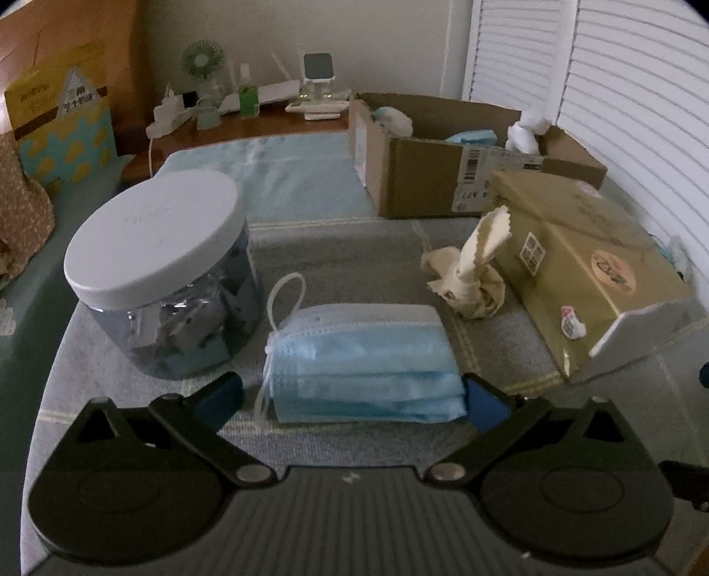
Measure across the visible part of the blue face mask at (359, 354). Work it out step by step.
Physical size ≈ 8.2 cm
Edges: (267, 345), (456, 365)
Size in the image = √((456 - 267)² + (365 - 345)²) = 190 px
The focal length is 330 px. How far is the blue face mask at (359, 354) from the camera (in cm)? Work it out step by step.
Distance from the camera = focal length · physical size / size in the image = 330 · 8.2 / 190 = 14.2 cm
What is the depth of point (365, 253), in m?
0.221
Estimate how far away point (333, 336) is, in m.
0.140
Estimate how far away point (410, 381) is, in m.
0.131
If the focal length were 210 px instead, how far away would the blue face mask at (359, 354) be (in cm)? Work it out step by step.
Distance from the camera = focal length · physical size / size in the image = 210 · 8.2 / 190 = 9.1 cm
